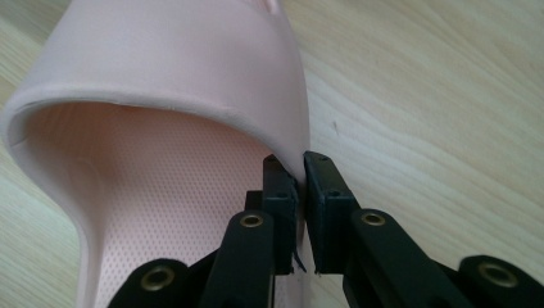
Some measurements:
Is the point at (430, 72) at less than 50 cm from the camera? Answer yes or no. Yes
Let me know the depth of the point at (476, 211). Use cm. 18.9 cm
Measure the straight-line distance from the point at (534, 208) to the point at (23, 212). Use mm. 330 mm
